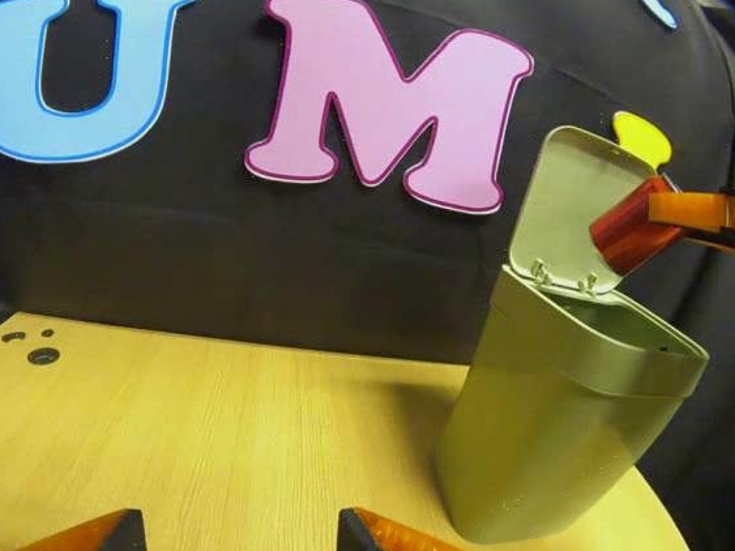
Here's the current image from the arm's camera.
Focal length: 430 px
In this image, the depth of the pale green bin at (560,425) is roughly 306 mm.
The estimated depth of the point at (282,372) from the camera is 604 mm.
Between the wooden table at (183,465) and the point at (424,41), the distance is 639 mm.
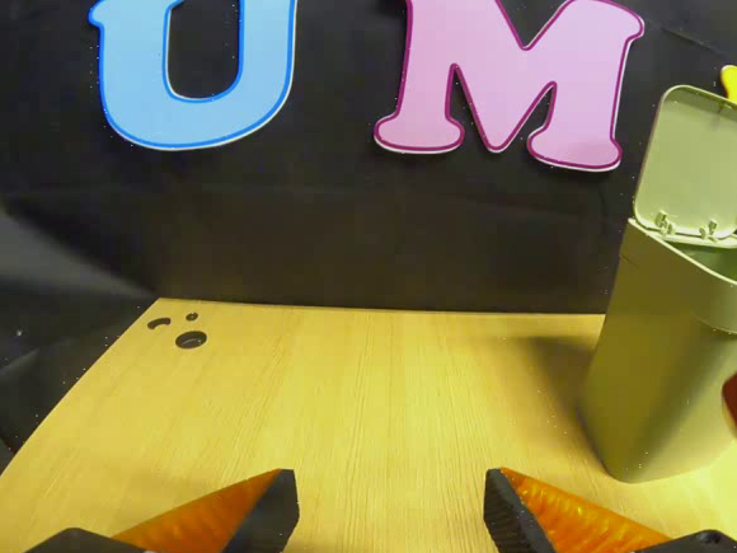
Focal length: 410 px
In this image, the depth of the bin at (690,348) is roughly 262 mm.
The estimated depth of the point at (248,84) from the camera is 436 mm.
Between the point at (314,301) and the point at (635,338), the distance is 478 mm.
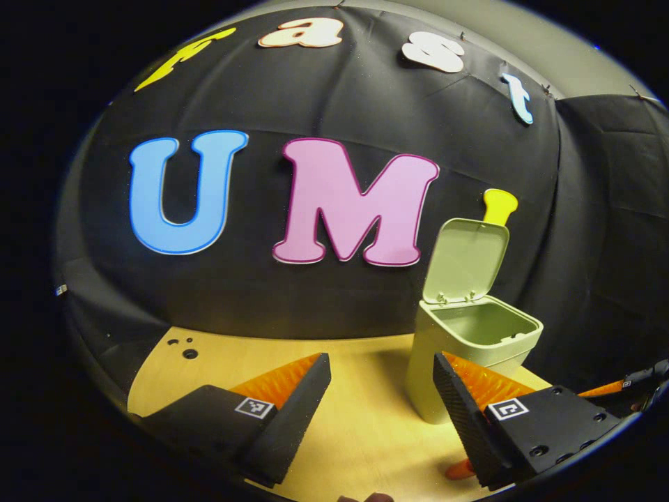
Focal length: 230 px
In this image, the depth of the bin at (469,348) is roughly 230 mm.
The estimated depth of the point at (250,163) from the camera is 403 mm.
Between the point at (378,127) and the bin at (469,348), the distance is 511 mm.
